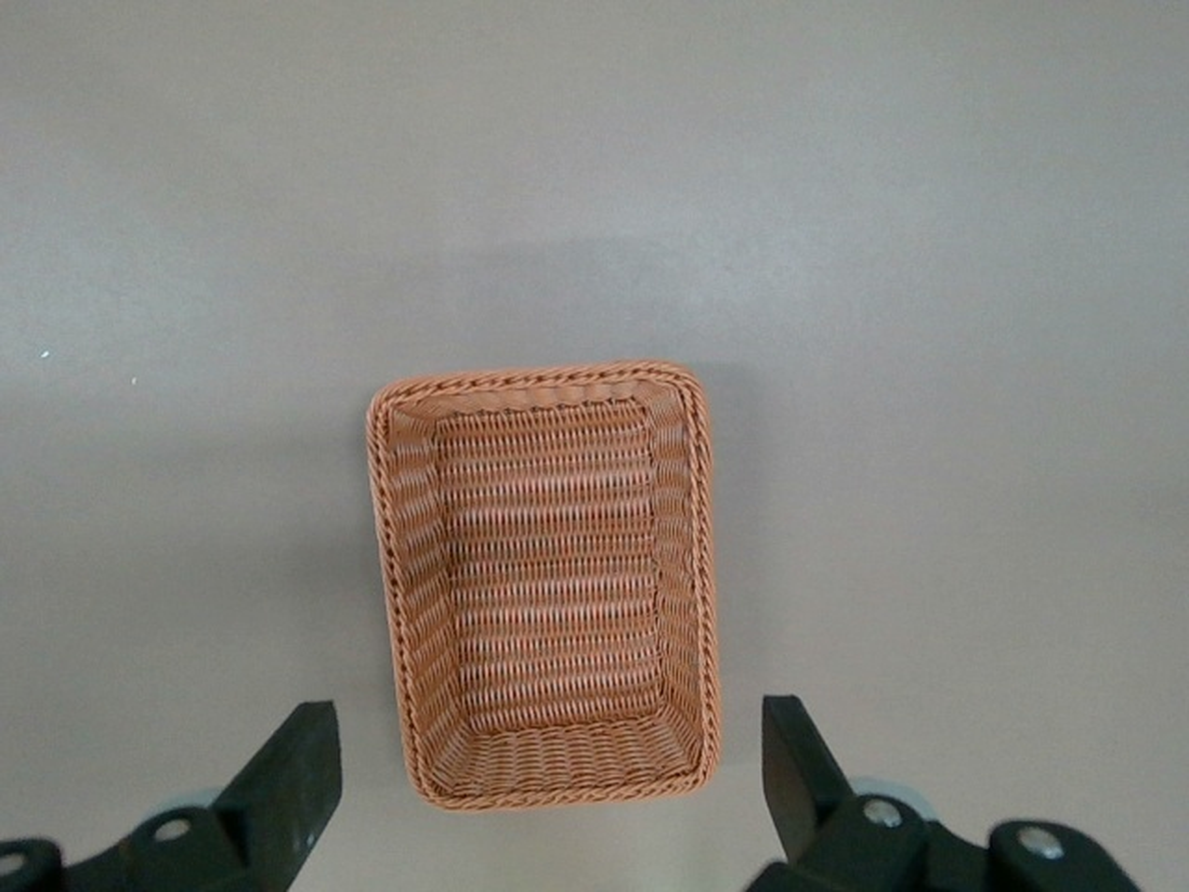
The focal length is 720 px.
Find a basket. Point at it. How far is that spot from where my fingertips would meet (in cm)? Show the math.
Where the fingertips would meet: pixel (551, 710), depth ≈ 16.4 cm
Basket: pixel (543, 493), depth ≈ 57.5 cm
Ahead = object depth − fingertip depth = 57.5 − 16.4 = 41.1 cm
Right of the fingertips ≈ -3.4 cm
Down from the fingertips ≈ -2.4 cm
Straight-line distance = √(ahead² + right² + down²) = √(41.1² + (-3.4)² + (-2.4)²) = 41.3 cm
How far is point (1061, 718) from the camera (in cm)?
61.4
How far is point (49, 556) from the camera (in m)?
0.583
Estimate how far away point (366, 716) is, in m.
0.605
